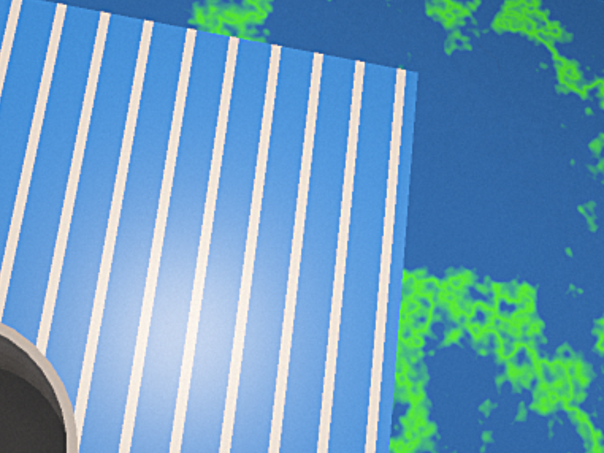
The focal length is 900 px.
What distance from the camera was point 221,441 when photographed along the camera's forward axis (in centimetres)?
33.5

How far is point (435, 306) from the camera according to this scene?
374 millimetres

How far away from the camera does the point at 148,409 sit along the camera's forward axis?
33.2 centimetres

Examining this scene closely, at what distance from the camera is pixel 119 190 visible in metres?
0.355

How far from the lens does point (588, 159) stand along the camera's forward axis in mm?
412
